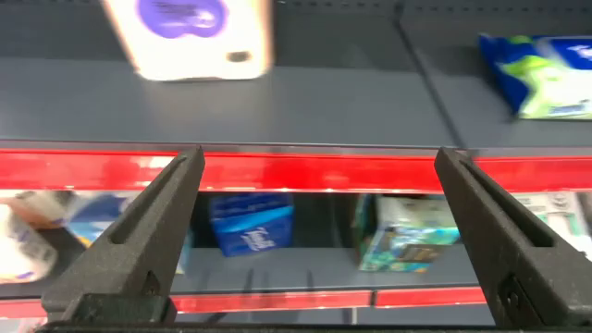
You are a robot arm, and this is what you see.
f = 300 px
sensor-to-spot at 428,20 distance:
0.475 metres
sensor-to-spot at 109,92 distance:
0.332 metres
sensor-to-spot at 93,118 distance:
0.305 metres
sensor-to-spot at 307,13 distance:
0.475 metres
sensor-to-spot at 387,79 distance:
0.371 metres
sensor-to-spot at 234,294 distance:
0.602 metres
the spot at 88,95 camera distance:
0.327 metres
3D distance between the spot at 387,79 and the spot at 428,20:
0.188 metres
